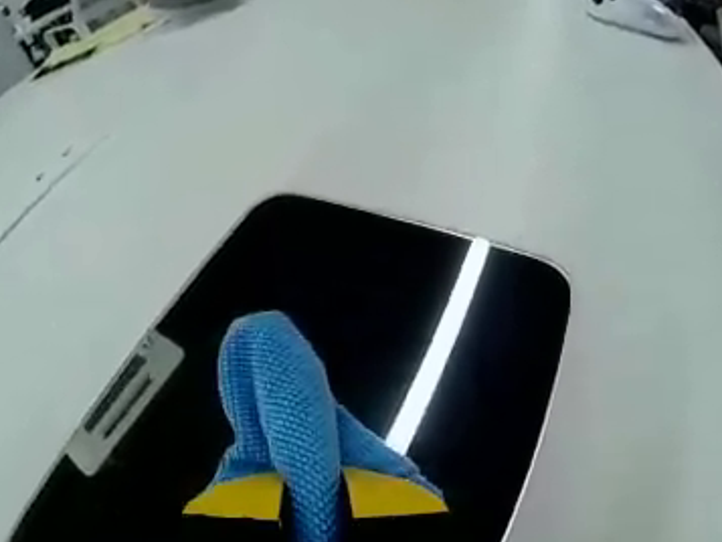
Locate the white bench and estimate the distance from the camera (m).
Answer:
[441, 94], 0.286 m

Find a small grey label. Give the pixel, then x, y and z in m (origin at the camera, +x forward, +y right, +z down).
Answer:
[122, 399], at (0.148, -0.096, 0.052)

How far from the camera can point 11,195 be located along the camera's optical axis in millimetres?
286

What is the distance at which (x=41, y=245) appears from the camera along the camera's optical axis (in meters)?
0.23

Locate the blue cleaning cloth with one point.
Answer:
[290,468]

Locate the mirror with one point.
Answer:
(482, 399)

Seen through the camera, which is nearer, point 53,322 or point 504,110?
point 53,322

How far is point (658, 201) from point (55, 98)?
0.67 meters

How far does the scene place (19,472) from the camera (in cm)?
13.0

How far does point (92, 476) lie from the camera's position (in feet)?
0.41

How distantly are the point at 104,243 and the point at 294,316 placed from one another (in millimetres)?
140

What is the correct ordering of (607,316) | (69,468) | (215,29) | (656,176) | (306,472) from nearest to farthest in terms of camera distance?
(306,472) < (69,468) < (607,316) < (656,176) < (215,29)

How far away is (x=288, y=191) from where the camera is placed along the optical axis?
0.753 feet

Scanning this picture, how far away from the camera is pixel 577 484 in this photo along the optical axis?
0.394 ft

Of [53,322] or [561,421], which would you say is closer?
[561,421]

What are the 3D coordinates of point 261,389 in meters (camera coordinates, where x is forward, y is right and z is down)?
(0.120, -0.029, 0.035)

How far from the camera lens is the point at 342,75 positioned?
1.051ft

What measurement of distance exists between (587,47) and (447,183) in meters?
0.29

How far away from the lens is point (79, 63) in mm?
549

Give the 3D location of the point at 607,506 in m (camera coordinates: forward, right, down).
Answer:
(0.113, 0.088, 0.078)

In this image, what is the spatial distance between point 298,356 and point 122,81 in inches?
18.20
